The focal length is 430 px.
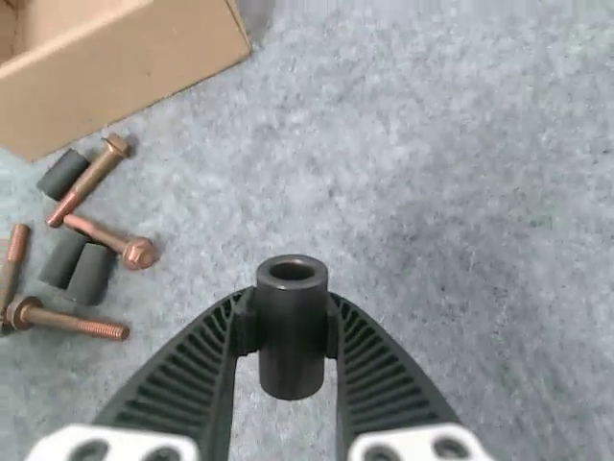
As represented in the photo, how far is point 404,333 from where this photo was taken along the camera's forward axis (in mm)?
218

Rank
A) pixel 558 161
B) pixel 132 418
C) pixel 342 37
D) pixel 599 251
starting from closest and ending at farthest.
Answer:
pixel 132 418
pixel 599 251
pixel 558 161
pixel 342 37

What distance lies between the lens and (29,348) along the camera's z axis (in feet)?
0.857

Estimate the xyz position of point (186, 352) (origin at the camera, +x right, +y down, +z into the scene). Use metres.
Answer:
(-0.029, 0.028, 0.099)

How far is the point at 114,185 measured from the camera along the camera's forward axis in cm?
29.3

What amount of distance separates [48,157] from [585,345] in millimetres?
356

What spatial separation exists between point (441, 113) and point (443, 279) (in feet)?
0.332

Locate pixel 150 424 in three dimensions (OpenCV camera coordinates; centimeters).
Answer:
(-3.0, 3.5, 7.8)

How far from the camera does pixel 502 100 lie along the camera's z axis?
252 millimetres

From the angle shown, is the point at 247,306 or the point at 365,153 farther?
the point at 365,153

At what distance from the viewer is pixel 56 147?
31.4 centimetres

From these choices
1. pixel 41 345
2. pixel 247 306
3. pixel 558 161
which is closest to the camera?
pixel 247 306

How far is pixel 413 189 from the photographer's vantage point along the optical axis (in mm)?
244

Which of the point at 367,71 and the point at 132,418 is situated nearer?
the point at 132,418

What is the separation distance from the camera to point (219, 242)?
25.9cm

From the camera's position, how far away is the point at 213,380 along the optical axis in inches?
3.61

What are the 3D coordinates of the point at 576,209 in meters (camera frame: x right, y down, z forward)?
(0.132, -0.011, 0.221)

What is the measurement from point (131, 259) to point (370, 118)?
165 millimetres

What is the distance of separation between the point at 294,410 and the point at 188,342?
0.132 m

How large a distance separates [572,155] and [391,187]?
0.096 metres

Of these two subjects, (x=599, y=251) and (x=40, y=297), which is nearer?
(x=599, y=251)

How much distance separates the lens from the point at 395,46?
284 mm

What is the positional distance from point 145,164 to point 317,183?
0.122 m
